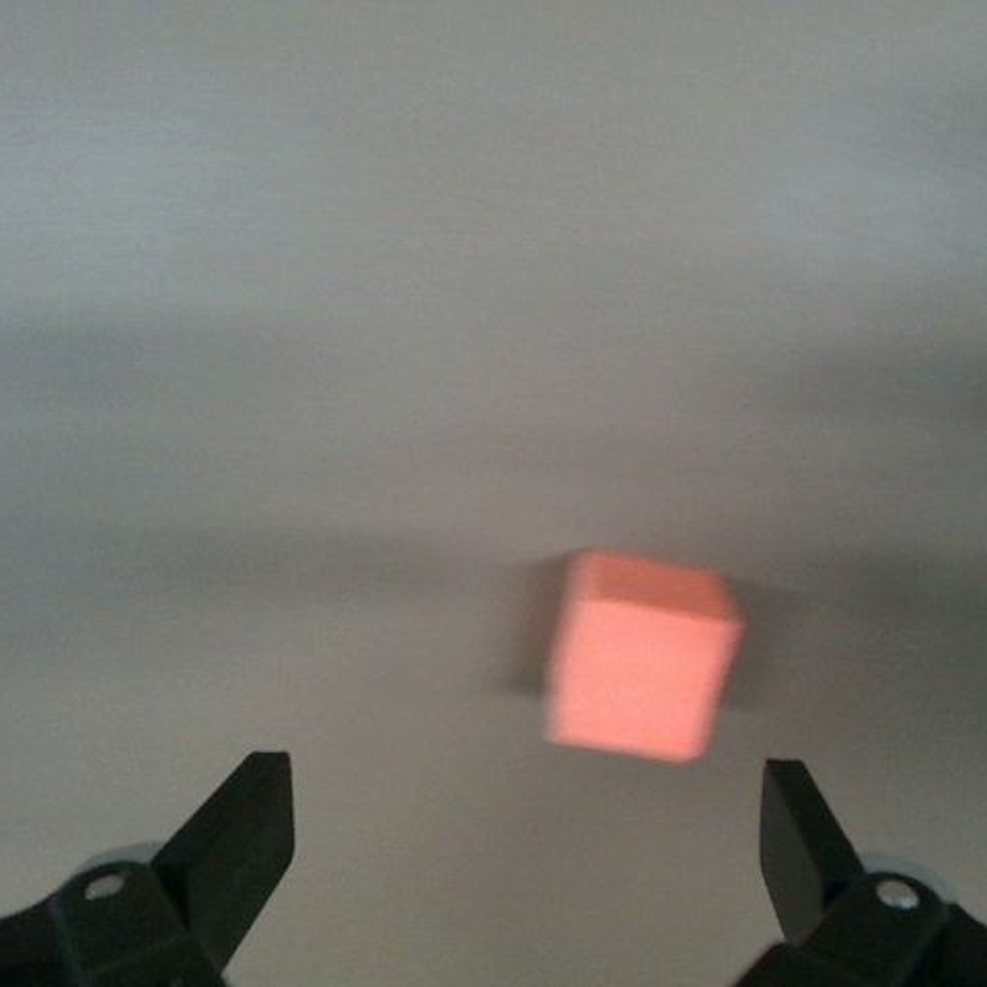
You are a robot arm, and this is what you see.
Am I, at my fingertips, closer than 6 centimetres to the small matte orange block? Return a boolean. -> False
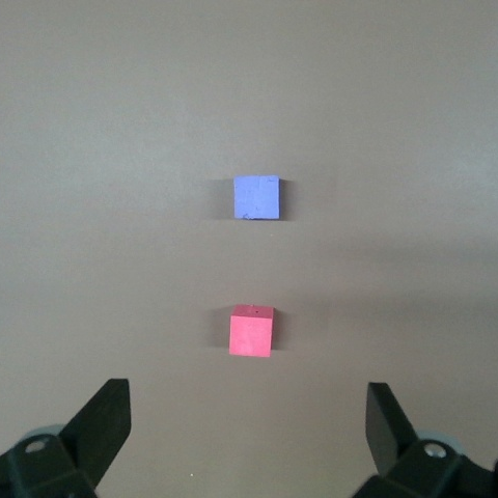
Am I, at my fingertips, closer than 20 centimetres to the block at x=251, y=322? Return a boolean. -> False
